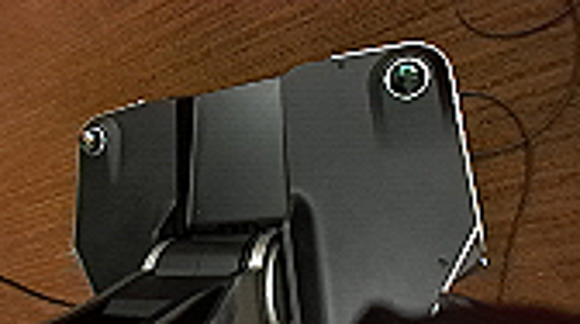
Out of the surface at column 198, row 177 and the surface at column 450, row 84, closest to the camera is the surface at column 450, row 84.
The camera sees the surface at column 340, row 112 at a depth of 42 centimeters.
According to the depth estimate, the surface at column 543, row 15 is 57 centimeters from the camera.
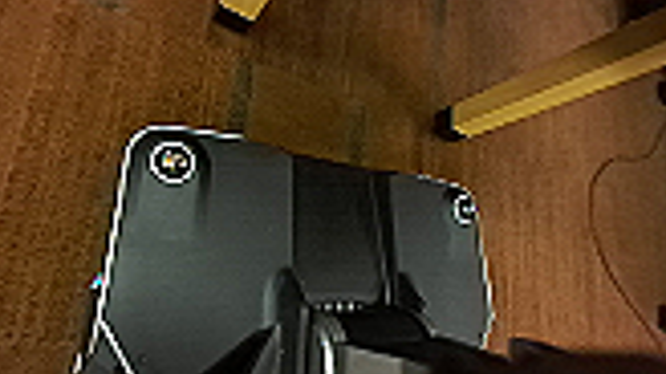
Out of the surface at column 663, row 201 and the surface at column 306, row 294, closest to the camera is the surface at column 306, row 294.
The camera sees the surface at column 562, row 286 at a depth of 140 centimeters.
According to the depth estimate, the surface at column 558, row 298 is 137 centimeters from the camera.
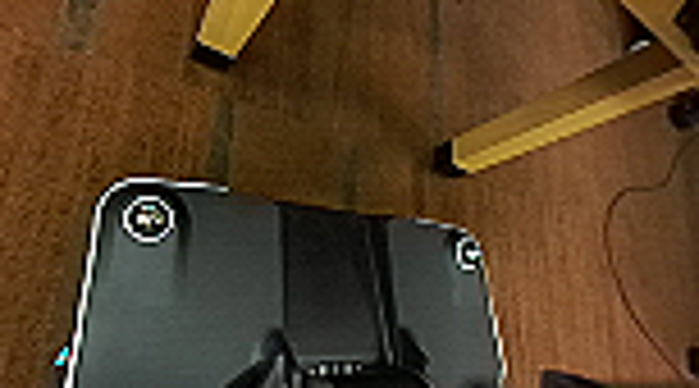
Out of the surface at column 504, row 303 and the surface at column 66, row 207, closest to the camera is the surface at column 66, row 207.
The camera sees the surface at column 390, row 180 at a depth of 112 centimeters.
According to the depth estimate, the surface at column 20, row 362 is 60 centimeters from the camera.
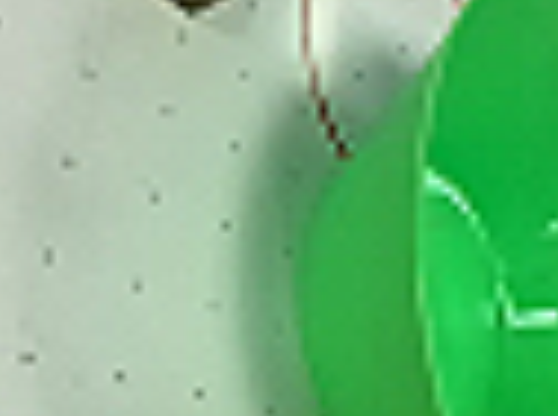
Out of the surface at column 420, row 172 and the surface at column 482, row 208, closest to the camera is the surface at column 420, row 172.
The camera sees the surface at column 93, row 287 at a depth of 22 centimeters.
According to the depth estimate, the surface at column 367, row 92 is 31 centimeters from the camera.
